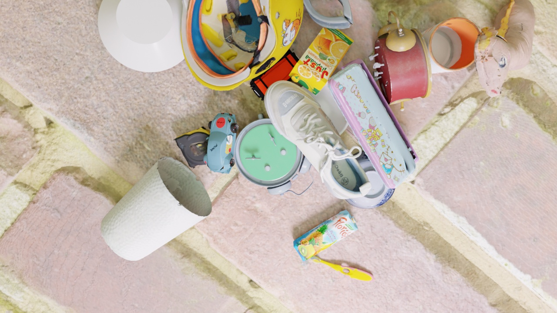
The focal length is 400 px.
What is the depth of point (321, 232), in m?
0.75
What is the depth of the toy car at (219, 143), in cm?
70.0
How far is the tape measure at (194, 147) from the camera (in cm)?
74.7
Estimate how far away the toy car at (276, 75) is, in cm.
71.9
